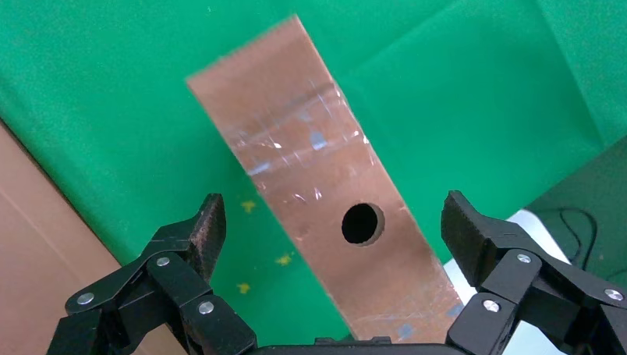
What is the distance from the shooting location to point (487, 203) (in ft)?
1.44

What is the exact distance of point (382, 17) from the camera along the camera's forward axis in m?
0.38

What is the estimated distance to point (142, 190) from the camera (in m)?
0.36

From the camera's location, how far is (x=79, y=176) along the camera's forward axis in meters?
0.34

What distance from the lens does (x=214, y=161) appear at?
36.9 cm

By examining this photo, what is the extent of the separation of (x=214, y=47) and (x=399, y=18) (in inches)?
8.12

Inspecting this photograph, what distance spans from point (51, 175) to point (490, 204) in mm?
507

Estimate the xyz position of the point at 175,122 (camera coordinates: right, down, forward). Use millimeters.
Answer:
(-145, -57, 355)

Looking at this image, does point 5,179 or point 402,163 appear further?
point 402,163

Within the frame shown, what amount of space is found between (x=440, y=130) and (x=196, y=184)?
0.29 meters

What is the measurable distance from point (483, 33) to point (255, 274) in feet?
1.29

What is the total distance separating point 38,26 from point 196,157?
18.6 centimetres

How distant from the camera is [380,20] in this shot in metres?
0.38

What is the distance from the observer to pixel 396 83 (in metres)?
0.39

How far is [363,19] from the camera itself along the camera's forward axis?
377mm

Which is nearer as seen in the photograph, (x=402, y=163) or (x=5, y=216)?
(x=5, y=216)

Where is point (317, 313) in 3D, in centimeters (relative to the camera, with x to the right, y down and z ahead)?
(0.4, 17.1, 42.3)

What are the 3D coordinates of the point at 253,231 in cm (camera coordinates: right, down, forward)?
(-7.0, 6.2, 39.1)

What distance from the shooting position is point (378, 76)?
0.39 meters

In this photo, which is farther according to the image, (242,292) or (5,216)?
(242,292)

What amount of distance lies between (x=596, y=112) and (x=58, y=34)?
24.77 inches
